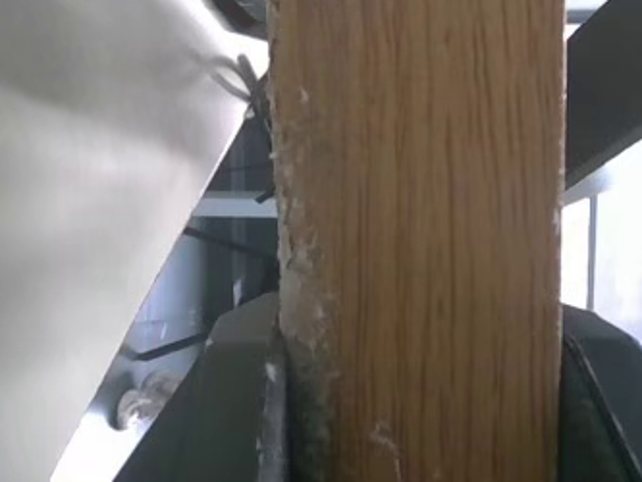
lens-to-spot at 305,330 distance (cm) = 7.3
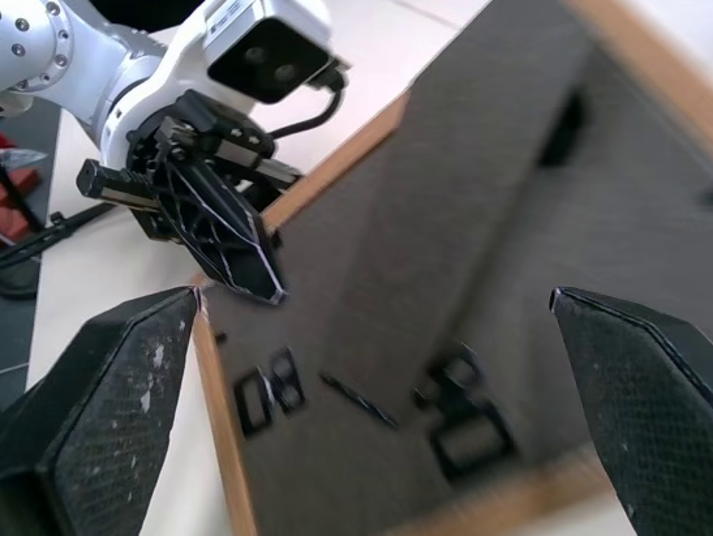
lens-to-spot at 184,235 distance (cm) = 20.3
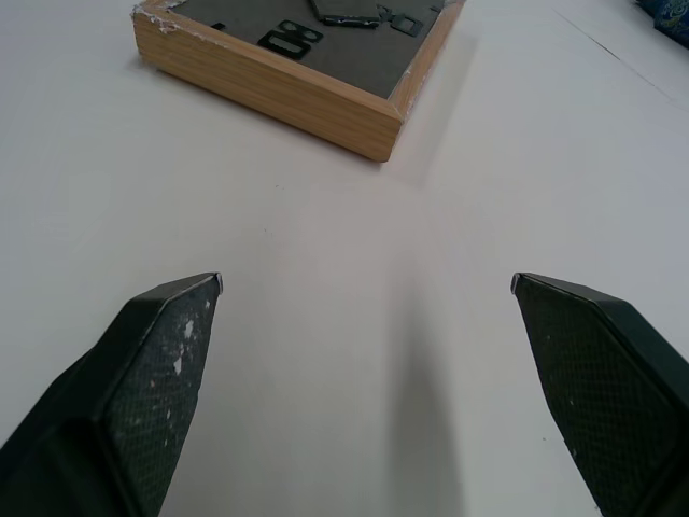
lens-to-spot at 313,268 distance (cm) = 13.8
